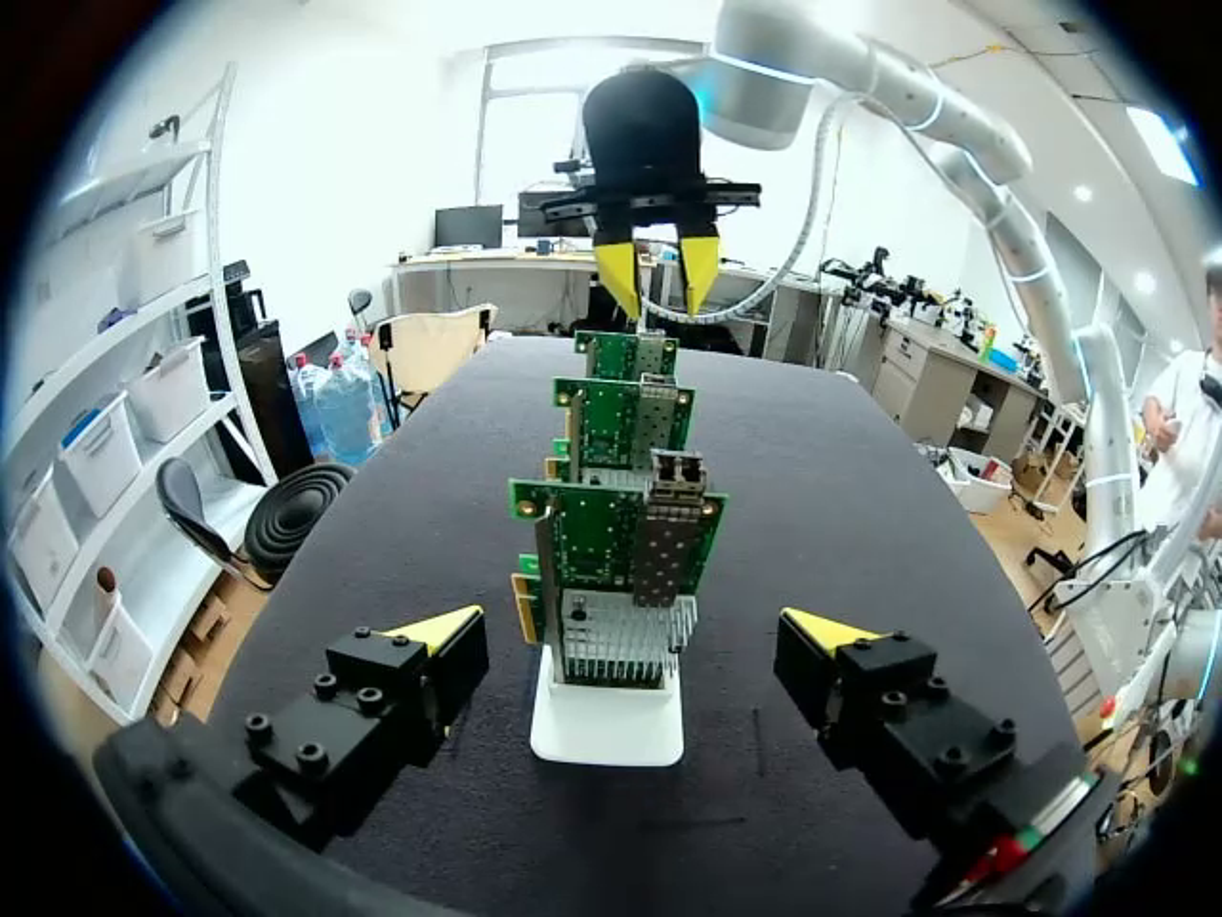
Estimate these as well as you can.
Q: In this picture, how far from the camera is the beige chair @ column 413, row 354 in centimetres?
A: 125.7
